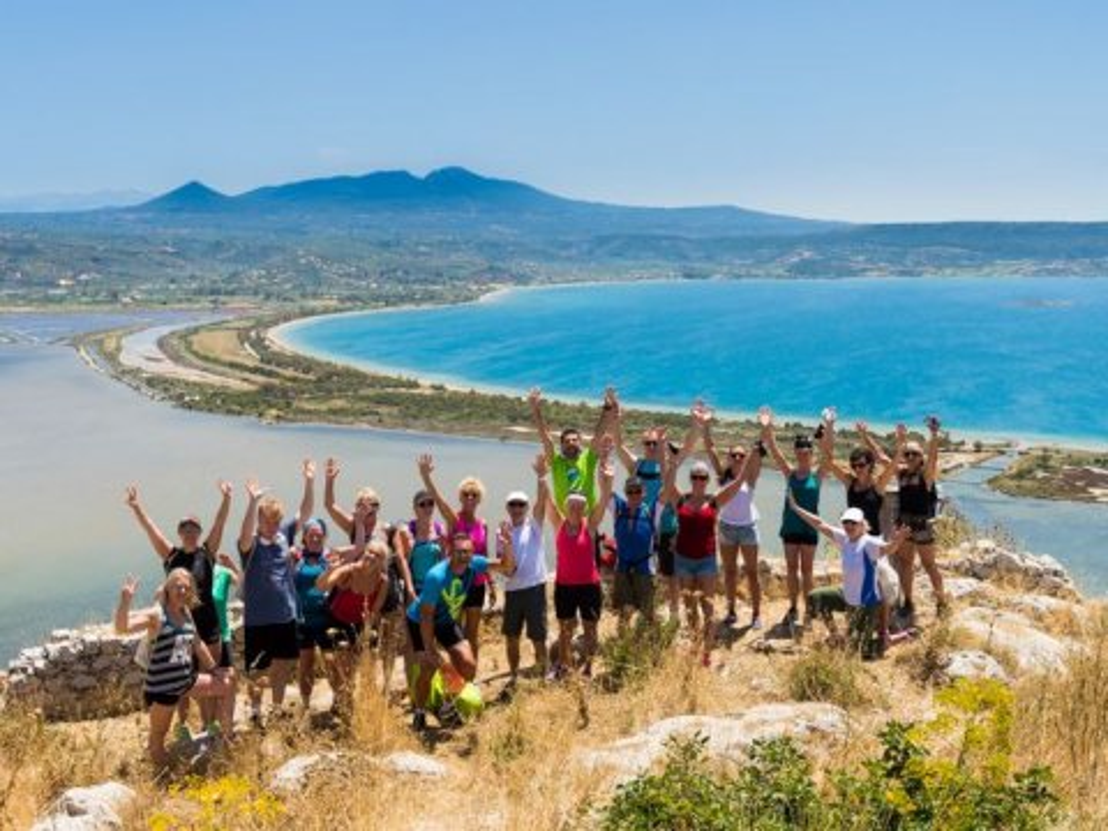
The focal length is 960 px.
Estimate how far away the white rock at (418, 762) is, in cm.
523.6
